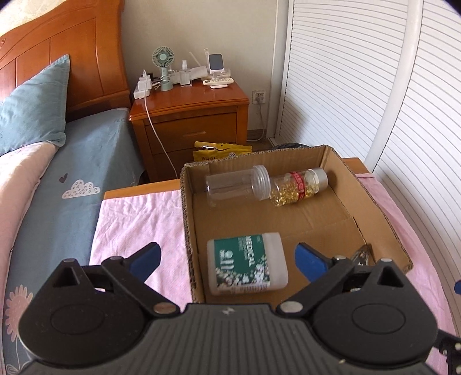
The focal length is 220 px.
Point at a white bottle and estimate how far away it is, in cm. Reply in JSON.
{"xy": [245, 263], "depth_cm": 21.7}
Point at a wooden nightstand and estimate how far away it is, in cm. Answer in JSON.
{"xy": [197, 112], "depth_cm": 78.6}
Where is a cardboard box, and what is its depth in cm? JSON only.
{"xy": [341, 218], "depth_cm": 30.7}
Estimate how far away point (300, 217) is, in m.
0.314
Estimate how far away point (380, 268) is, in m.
0.074
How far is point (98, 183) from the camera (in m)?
0.516
